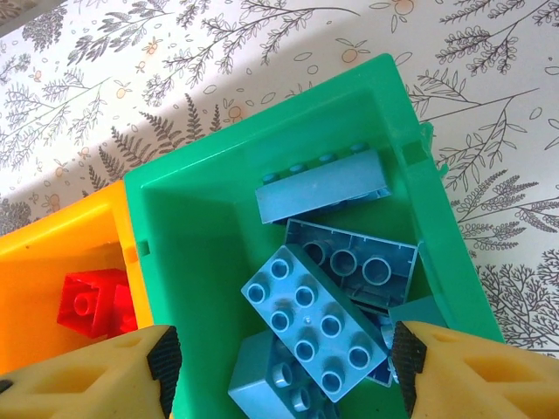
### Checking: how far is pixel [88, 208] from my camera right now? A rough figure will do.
around 16 cm

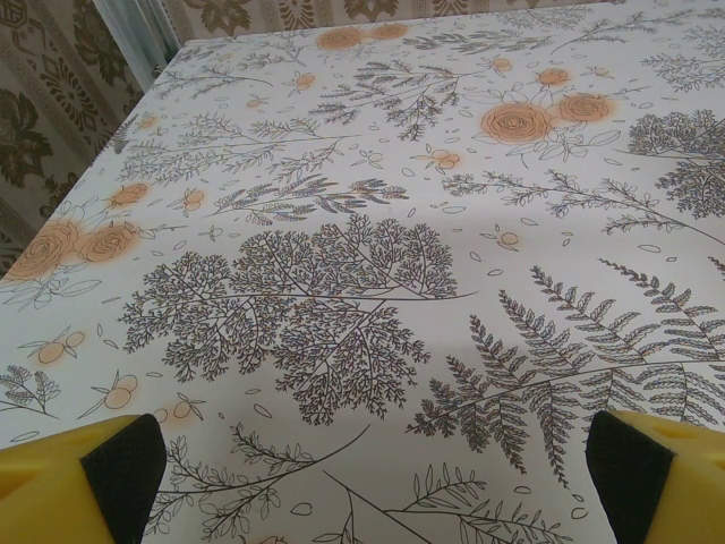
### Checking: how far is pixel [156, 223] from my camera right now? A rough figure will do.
around 25 cm

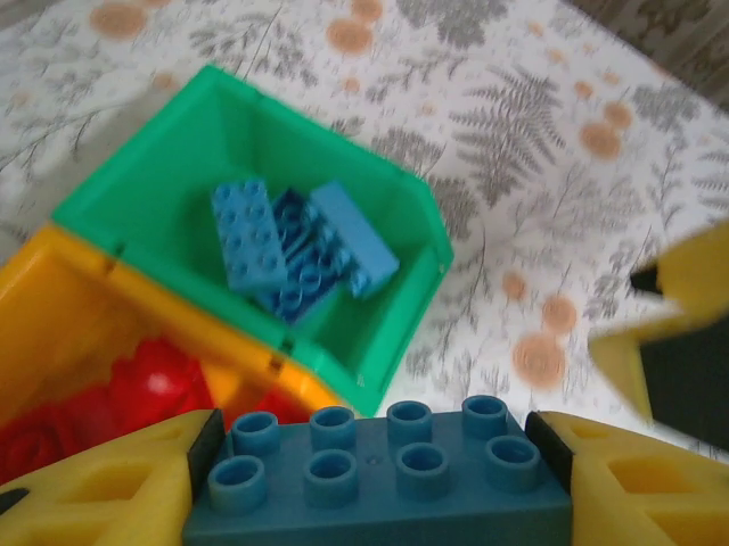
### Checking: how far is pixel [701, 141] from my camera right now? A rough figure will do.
around 42 cm

